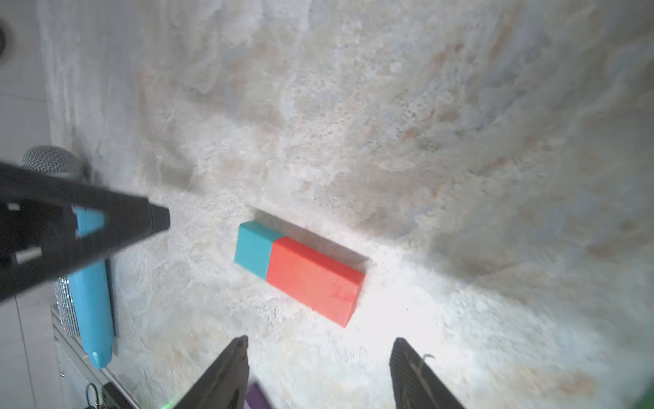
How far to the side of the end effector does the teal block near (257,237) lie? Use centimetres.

4.3 to the left

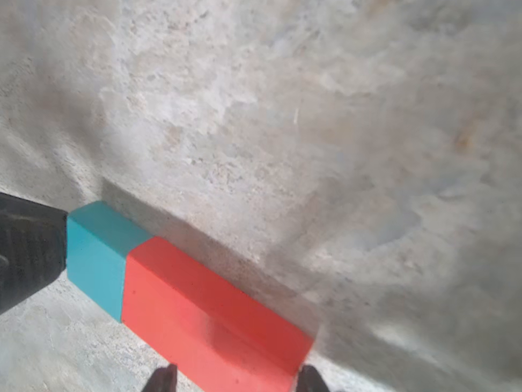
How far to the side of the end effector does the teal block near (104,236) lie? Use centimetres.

4.6 to the left

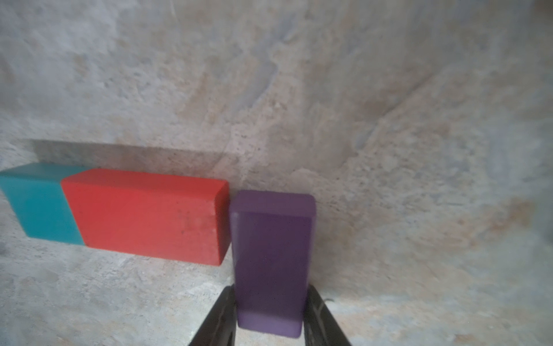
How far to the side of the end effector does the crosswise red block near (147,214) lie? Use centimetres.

4.6 to the left

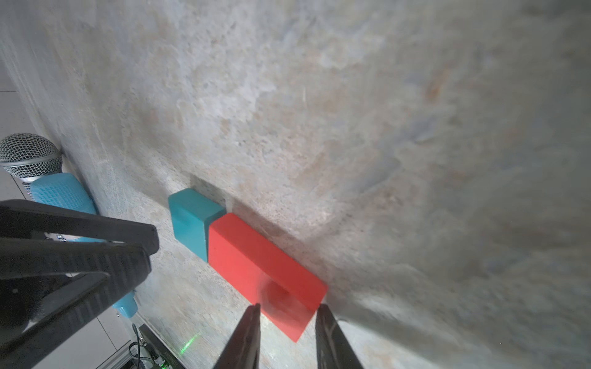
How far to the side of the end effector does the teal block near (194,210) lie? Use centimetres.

5.0 to the left

